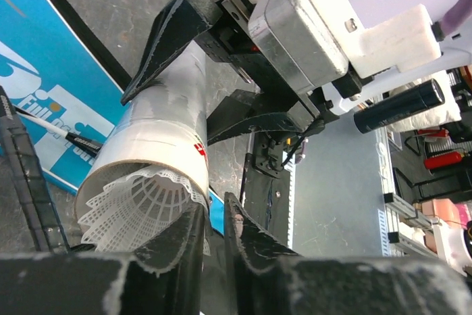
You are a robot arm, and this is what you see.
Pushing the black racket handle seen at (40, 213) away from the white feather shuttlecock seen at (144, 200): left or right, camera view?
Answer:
left
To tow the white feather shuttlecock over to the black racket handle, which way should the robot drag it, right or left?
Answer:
left
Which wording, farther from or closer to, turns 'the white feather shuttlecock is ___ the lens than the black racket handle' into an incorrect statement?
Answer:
farther from
